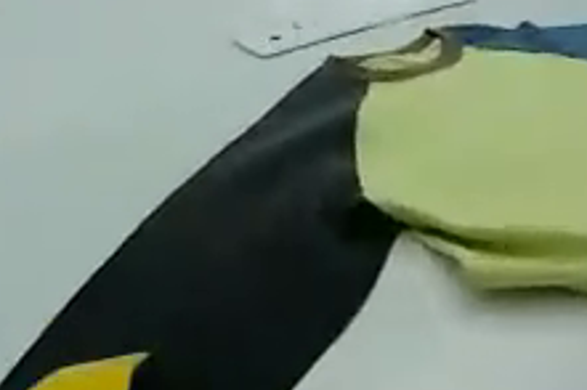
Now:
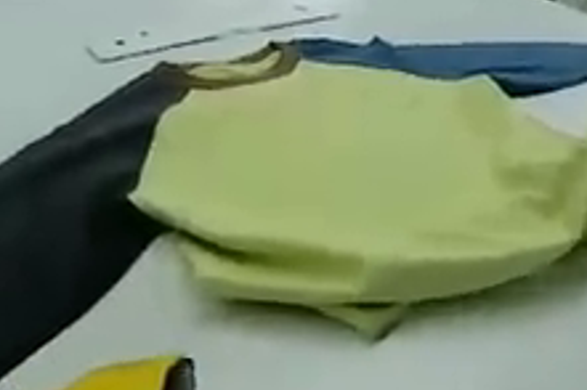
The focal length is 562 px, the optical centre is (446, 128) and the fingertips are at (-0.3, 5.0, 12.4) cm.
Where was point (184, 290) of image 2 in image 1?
[441, 282]
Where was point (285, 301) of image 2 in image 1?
[545, 284]
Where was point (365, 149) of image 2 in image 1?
[558, 135]
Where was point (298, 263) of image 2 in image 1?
[543, 248]
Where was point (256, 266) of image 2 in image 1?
[502, 254]
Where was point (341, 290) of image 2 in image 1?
out of view
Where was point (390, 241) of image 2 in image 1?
out of view
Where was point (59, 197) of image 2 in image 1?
[286, 200]
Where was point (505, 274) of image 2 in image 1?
out of view
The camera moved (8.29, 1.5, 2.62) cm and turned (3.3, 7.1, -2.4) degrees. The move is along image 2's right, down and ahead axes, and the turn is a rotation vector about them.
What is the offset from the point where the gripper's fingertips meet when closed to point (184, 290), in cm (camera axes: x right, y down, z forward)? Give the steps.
Match in image 1: (441, 282)
Lens distortion: too large to triangulate
Depth by eye: about 23.1 cm
Right of the camera: about -12.1 cm
Down from the camera: about 7.5 cm
Offset = (right, down, depth) - fingertips = (-12.1, 7.5, 23.1) - (-0.3, 5.0, 12.4) = (-11.8, 2.5, 10.7) cm
Between the fingers? no
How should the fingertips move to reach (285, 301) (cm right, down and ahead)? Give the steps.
Match in image 1: (545, 284)
Lens distortion: too large to triangulate
Depth by eye: about 22.9 cm
Right of the camera: about -7.0 cm
Down from the camera: about 7.5 cm
Offset = (right, down, depth) - fingertips = (-7.0, 7.5, 22.9) - (-0.3, 5.0, 12.4) = (-6.7, 2.5, 10.5) cm
Between the fingers? no
